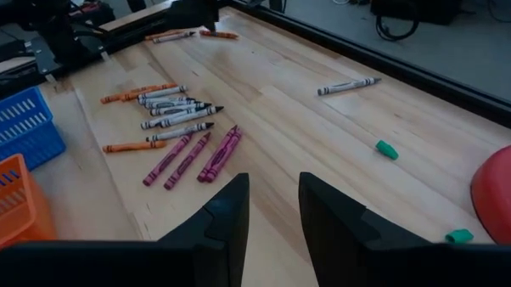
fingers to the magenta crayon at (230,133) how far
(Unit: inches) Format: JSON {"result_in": 9.7}
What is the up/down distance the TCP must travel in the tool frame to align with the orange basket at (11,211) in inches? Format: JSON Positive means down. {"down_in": 5.4}
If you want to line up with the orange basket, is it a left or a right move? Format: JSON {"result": "left"}
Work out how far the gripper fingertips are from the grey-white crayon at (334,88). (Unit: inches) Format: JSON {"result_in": 12.2}
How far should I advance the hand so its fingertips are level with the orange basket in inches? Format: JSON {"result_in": 6.5}
